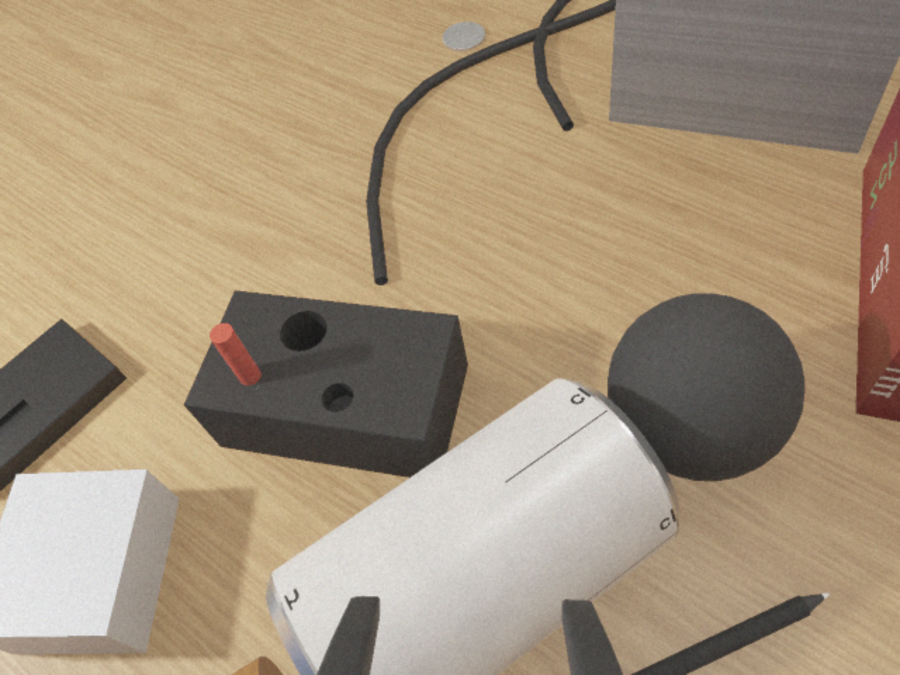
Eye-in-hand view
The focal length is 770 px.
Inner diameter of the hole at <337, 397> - 1.2cm
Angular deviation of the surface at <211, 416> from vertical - 0°
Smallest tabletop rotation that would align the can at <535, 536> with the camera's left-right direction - 34°
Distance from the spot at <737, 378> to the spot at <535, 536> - 8.2cm
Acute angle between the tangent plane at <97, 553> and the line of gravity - 90°
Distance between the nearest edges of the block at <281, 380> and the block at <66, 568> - 2.6cm
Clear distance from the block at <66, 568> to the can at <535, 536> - 5.8cm
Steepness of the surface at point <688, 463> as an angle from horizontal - 83°
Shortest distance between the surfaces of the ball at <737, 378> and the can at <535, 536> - 0.7cm
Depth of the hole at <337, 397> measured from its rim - 1.0cm
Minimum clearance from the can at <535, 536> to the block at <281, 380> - 0.9cm
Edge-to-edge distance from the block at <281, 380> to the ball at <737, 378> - 6.0cm
